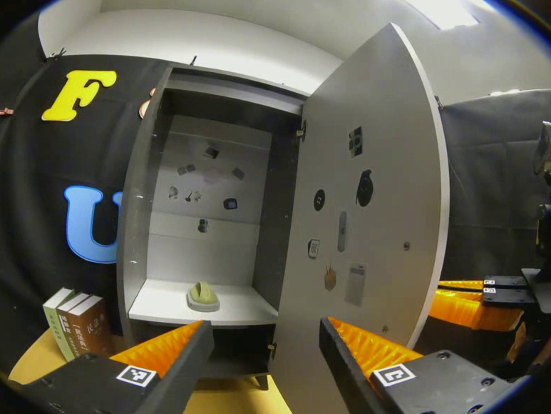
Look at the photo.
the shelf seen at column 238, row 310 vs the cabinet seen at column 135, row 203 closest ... the cabinet
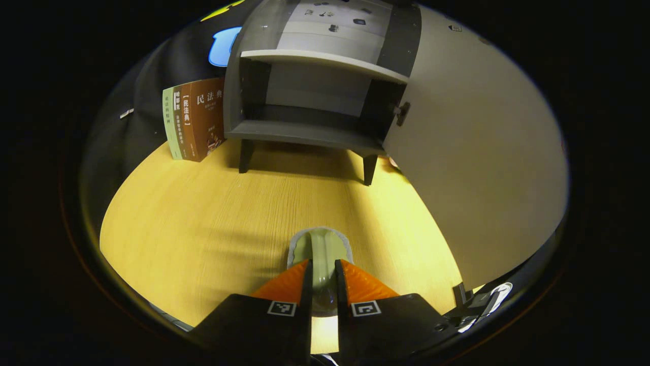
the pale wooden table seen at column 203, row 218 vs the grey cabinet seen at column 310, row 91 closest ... the pale wooden table
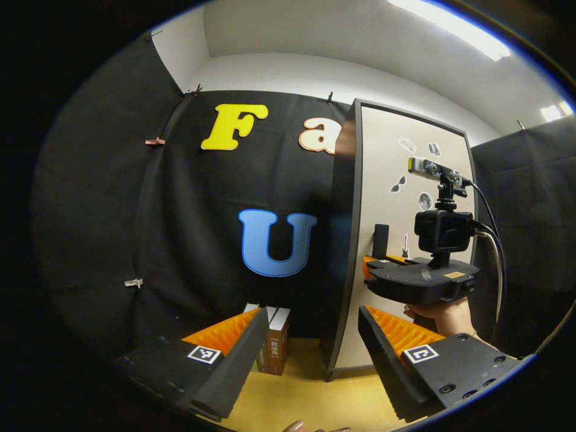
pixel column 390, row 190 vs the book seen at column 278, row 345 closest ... pixel column 390, row 190
